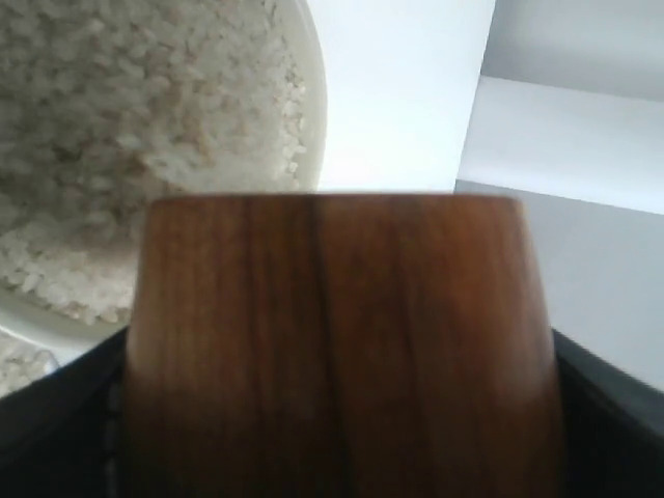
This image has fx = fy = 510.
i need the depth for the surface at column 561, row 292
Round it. From the lens, the surface at column 561, row 292 is about 41 cm away.
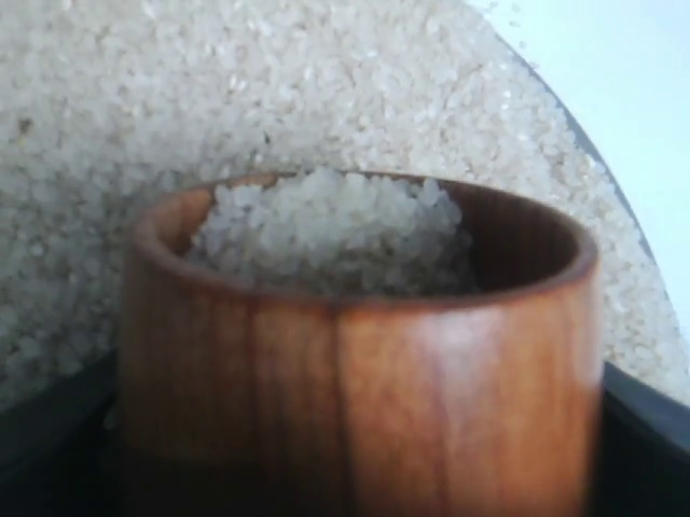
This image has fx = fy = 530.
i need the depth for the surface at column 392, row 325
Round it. From the lens, the surface at column 392, row 325 is about 6 cm away.
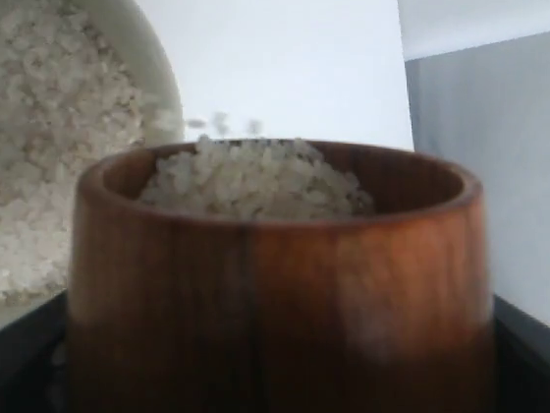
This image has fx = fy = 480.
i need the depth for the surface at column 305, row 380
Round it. From the lens, the surface at column 305, row 380 is about 6 cm away.
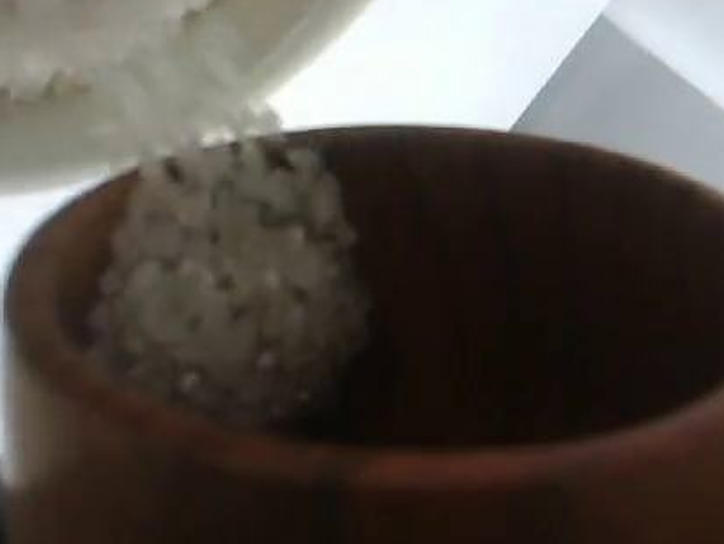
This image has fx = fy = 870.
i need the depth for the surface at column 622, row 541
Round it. From the lens, the surface at column 622, row 541 is about 6 cm away.
